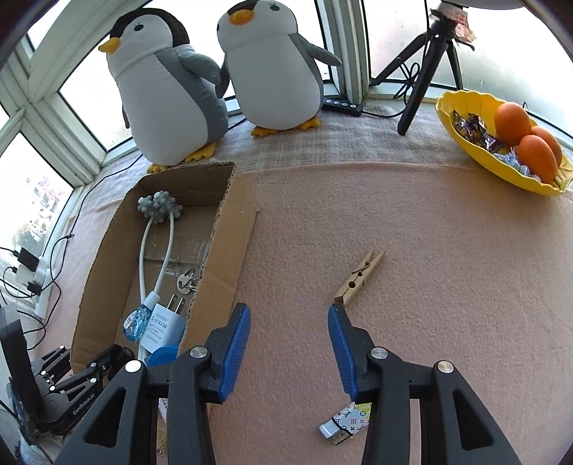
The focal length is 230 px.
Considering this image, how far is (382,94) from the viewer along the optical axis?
31.3 centimetres

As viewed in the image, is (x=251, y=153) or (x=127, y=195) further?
(x=251, y=153)

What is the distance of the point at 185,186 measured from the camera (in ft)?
0.803

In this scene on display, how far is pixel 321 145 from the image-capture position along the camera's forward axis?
0.286 m

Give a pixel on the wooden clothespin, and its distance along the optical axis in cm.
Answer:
(359,279), 17.3 cm

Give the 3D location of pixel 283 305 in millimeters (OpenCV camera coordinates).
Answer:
(-2, 62, 188)

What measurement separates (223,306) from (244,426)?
0.357 ft

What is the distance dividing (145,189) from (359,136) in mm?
290

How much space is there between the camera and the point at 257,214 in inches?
9.66

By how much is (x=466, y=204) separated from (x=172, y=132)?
0.401m

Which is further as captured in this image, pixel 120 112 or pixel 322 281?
pixel 120 112

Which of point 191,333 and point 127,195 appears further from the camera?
point 127,195

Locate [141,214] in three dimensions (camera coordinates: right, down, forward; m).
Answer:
(-0.192, -0.028, 0.258)

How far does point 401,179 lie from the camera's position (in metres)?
0.227

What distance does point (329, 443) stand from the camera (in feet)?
0.384

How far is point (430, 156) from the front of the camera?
23.9 cm

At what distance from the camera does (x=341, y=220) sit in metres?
0.218

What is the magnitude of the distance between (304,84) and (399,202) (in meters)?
0.192
